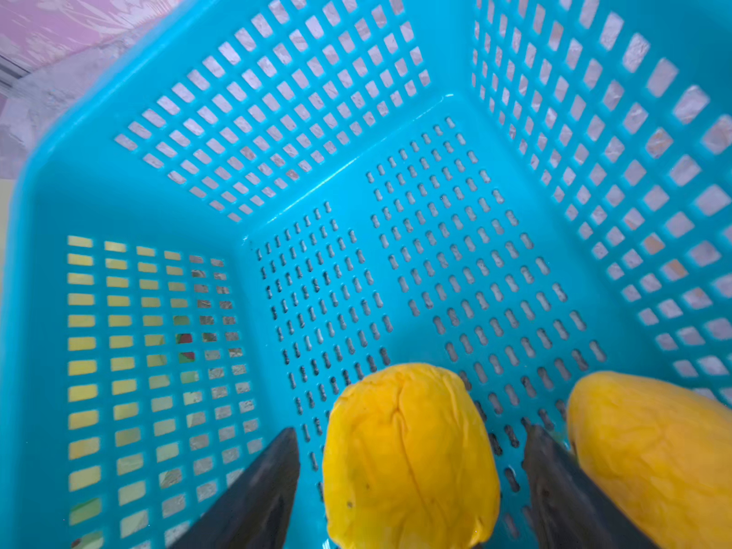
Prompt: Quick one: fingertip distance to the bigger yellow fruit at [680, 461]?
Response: 76 mm

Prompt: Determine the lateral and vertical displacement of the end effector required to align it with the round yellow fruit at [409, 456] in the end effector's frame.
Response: Right 1 mm / down 16 mm

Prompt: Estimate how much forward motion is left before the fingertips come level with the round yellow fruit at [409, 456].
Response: 6 mm

